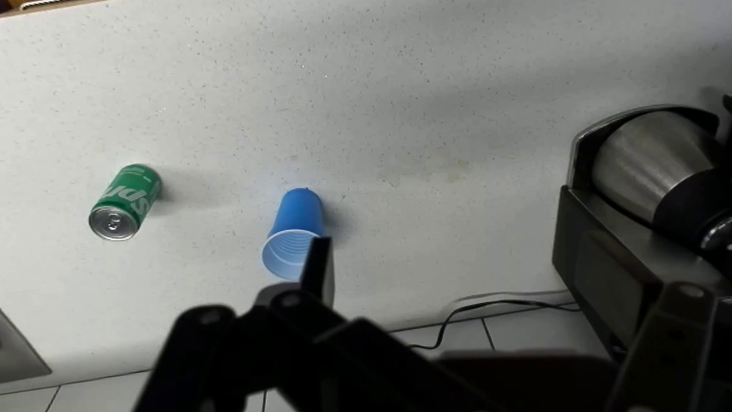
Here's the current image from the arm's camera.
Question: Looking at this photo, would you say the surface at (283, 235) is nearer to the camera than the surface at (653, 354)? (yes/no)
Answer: no

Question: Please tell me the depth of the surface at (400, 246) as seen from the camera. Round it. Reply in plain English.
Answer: Estimated at 73 centimeters.

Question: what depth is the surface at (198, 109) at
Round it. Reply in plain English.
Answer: The depth is 58 centimeters.

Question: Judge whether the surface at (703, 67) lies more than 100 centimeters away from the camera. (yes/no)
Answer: no

